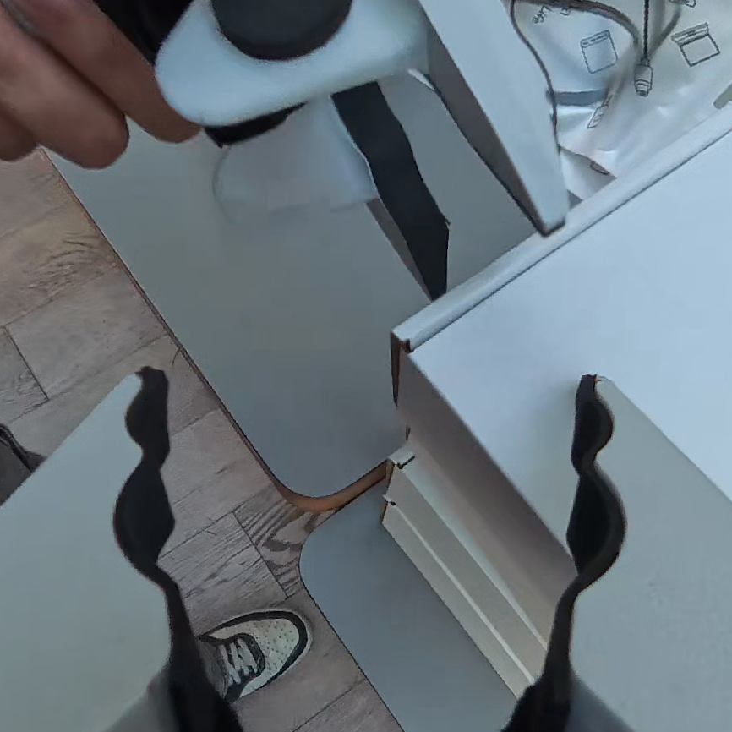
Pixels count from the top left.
Determine the distance from the spot at pixel (377,599) to the spot at pixel (568,609). Answer in millimeters. Leave out the unit.
275
How far apart are the spot at pixel (207,432) and the spot at pixel (163,618) in real space, point to point in millimeters? Leave out the unit.
1087
Tell me the distance from the viewpoint to the spot at pixel (674,641). Answer in millimeters. Leave out the unit.
71
Estimate the real-world distance between the spot at pixel (604,271) and the spot at pixel (674,641). Answer in millimeters. Leave out the unit.
106
